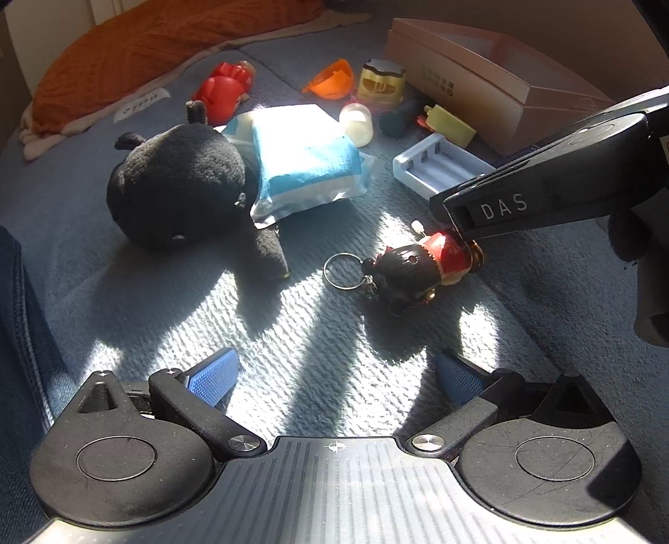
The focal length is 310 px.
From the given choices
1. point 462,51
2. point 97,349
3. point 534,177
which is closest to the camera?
point 534,177

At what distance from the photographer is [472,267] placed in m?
0.163

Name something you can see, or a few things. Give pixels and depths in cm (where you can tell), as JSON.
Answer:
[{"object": "doll keyring", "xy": [414, 268]}, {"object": "blue-white packet", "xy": [305, 163], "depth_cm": 16.7}, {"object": "black plush", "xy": [176, 188], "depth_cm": 14.5}]

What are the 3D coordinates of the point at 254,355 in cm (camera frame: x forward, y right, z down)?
(14.8, -4.0, 3.9)

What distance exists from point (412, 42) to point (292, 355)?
1.033ft

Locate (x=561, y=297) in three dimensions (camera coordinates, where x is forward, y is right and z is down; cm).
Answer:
(15.9, 14.2, 1.2)

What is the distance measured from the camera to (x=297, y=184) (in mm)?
163

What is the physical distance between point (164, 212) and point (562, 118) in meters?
0.312

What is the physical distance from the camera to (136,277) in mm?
172

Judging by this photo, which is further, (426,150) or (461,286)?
(426,150)

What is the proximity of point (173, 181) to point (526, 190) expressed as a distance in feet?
0.533

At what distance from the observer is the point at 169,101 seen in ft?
1.056

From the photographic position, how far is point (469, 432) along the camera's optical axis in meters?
0.065

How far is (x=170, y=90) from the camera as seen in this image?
347 mm

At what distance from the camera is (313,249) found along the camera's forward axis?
0.184m

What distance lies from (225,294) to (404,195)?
133mm

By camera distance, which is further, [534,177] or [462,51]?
[462,51]

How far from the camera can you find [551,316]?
15.5 centimetres
